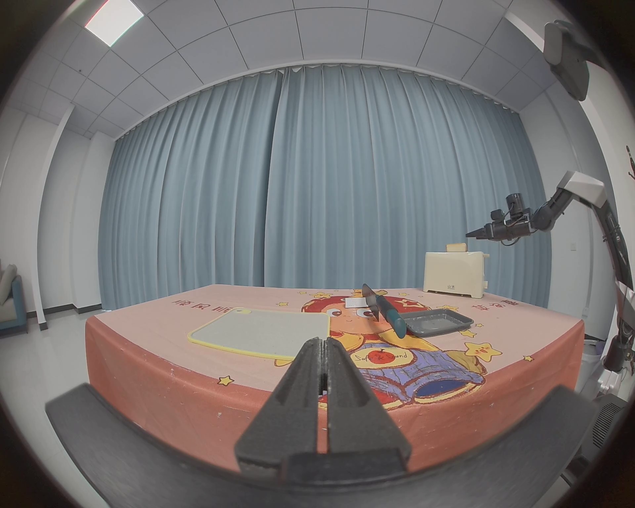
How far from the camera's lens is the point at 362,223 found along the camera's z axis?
3.879 feet

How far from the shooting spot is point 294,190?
1201 mm

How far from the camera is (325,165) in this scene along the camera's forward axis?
118.2cm

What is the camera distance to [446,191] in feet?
3.70

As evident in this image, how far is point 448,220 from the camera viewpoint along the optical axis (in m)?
1.13

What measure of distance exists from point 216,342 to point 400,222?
126.2cm

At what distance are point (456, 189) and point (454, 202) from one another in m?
0.12

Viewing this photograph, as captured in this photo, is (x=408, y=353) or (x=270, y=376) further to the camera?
(x=408, y=353)

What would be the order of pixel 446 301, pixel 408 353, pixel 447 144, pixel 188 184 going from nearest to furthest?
pixel 408 353
pixel 446 301
pixel 447 144
pixel 188 184

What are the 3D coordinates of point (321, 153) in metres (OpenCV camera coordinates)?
(0.027, -0.753, 1.194)

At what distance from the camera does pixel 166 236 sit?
1.32m

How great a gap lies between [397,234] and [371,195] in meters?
0.34

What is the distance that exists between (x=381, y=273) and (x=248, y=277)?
968 mm

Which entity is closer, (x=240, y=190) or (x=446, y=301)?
(x=446, y=301)

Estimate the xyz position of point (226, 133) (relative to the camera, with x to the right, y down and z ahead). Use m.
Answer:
(-0.834, -1.092, 1.249)

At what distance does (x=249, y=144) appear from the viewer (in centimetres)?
125.6

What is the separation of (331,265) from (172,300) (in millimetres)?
956

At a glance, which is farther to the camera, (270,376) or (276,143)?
(276,143)

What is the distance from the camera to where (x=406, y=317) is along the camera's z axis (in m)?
0.35

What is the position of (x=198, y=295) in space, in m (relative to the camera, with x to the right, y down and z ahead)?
(-0.423, 0.152, 0.523)

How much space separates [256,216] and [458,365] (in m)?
1.29

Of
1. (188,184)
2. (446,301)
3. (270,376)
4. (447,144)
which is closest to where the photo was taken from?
(270,376)

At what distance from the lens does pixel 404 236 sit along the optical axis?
3.762 feet
